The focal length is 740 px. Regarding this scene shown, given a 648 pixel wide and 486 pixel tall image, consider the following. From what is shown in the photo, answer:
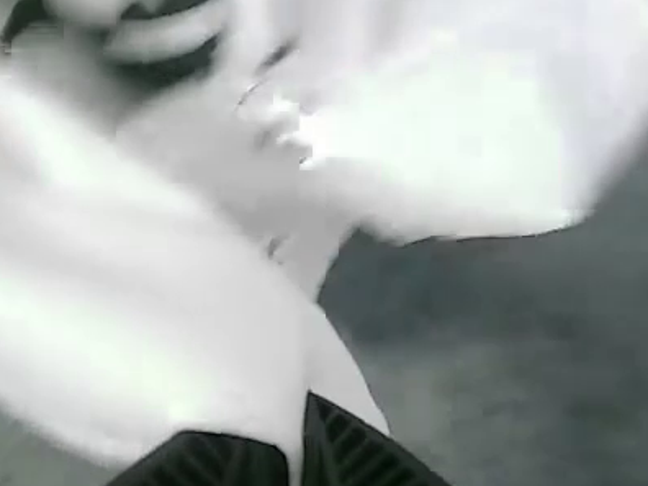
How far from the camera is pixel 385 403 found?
278 mm

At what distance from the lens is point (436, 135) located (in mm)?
254

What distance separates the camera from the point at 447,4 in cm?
25.5

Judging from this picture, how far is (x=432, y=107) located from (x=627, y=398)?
145 millimetres

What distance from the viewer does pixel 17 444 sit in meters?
0.260

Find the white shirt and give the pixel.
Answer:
(131,290)

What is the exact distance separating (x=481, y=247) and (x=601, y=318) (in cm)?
5.8

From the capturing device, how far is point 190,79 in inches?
9.68

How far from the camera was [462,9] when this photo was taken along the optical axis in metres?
0.256

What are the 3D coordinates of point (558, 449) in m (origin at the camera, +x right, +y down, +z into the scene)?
(0.095, 0.084, 0.293)

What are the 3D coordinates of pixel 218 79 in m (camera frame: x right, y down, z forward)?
(-0.035, -0.054, 0.247)

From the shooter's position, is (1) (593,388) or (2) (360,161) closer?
(2) (360,161)

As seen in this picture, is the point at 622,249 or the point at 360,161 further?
the point at 622,249

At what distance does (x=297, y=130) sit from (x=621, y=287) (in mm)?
142

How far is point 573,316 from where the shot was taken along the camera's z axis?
0.287 m

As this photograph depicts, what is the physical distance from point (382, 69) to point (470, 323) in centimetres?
10.0

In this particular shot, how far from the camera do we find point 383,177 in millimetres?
254
